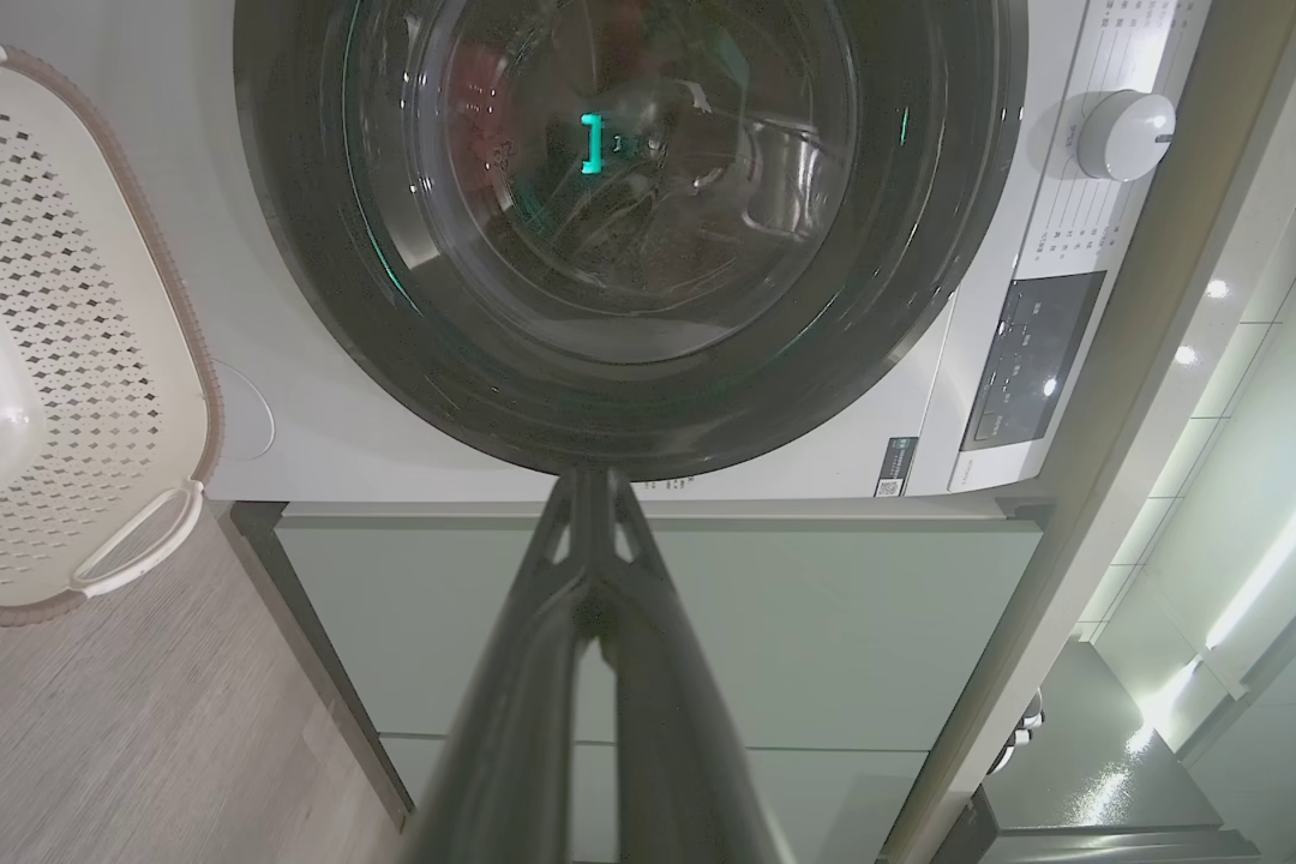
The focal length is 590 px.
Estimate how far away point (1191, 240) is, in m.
0.400
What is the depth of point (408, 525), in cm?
60.2
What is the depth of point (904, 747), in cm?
75.4
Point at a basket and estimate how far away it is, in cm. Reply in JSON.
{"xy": [31, 403], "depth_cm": 43.6}
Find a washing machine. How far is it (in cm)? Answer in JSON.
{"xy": [699, 241], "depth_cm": 43.3}
